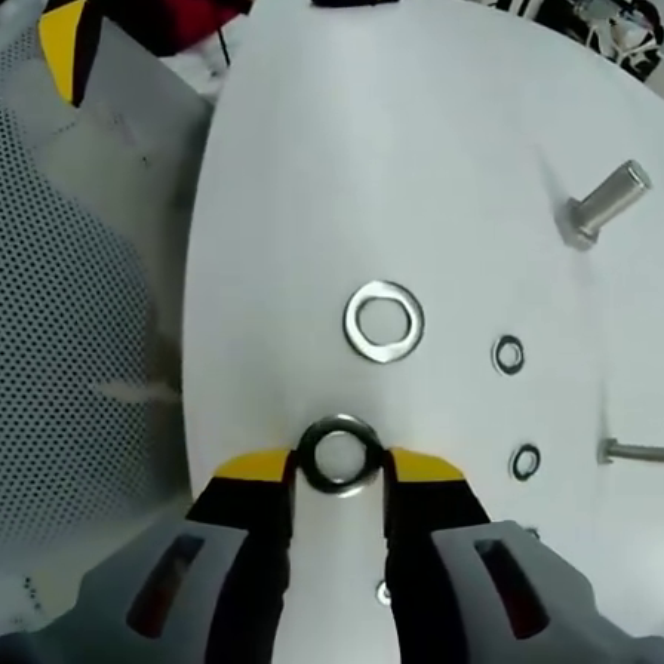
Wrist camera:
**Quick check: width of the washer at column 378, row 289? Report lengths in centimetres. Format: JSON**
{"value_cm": 3.6}

